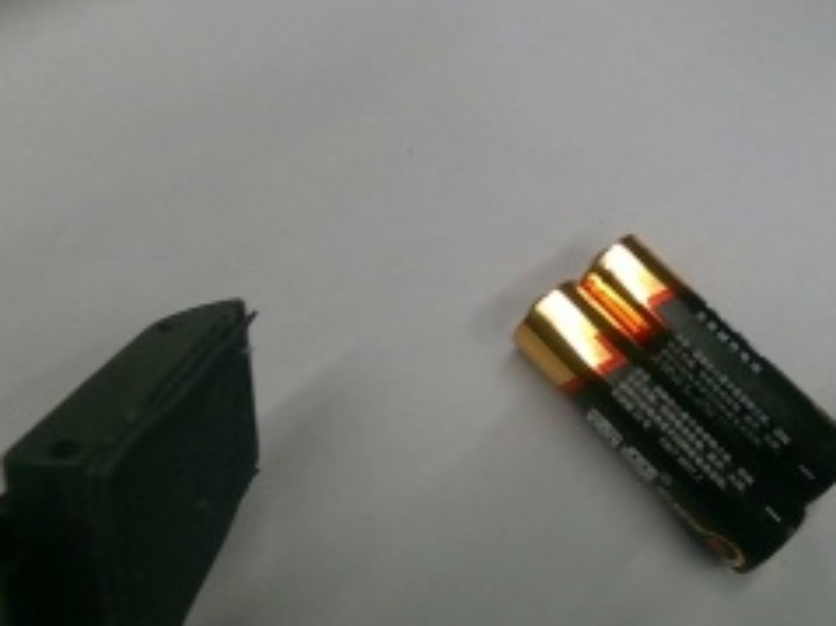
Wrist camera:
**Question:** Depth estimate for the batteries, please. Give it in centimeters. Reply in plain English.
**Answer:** It's roughly 11.7 centimetres from the lens.

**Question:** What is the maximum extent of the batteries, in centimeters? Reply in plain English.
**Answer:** Looks like 5.0 centimetres.

